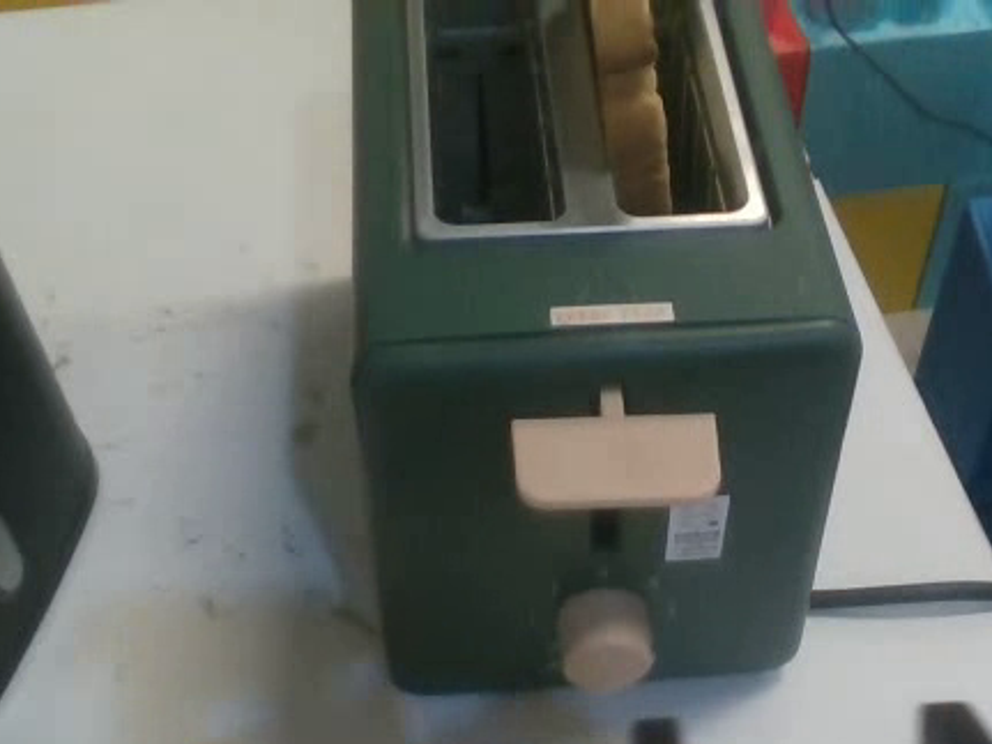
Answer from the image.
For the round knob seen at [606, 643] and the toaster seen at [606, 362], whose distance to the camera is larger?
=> That's the round knob.
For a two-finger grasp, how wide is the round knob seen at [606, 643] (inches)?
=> About 1.0 in across.
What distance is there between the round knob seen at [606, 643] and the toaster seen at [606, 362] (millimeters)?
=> Best guess: 96 mm.
